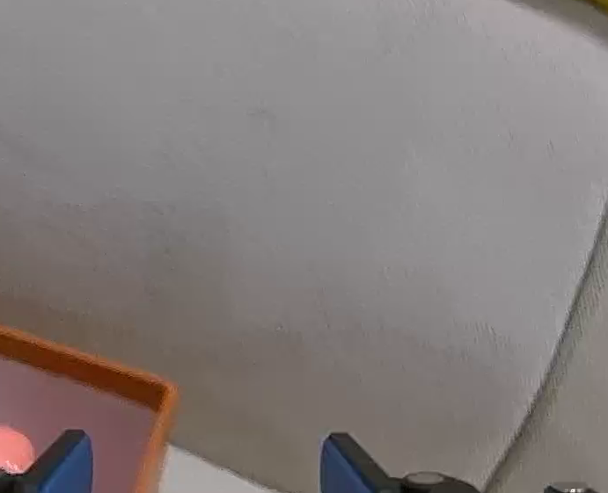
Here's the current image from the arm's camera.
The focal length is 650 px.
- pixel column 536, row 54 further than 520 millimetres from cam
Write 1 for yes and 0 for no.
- 0
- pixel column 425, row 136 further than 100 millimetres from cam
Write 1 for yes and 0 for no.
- 1
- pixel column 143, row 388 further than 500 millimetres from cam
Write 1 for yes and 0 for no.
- 0
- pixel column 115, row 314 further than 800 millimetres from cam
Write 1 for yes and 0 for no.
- 0
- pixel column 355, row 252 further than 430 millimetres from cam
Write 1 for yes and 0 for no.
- 0
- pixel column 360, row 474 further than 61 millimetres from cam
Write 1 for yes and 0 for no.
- 1
